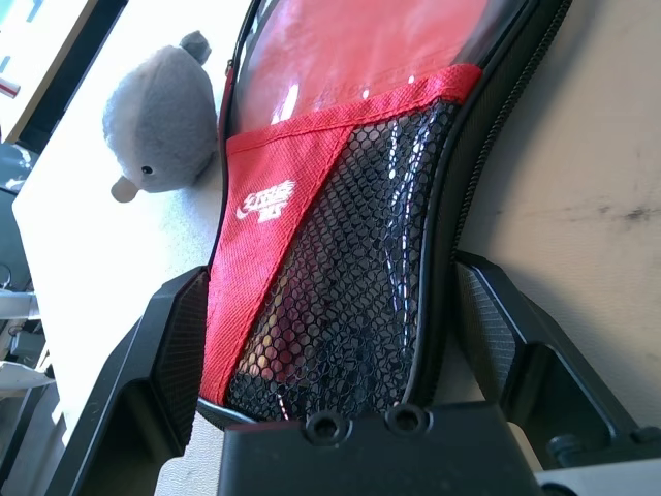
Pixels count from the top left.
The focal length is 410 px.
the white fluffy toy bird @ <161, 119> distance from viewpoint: 8.4 inches
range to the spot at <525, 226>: 5.0 inches
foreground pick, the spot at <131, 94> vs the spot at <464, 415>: the spot at <464, 415>
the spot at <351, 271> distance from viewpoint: 5.1 inches
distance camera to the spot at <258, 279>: 6.1 inches
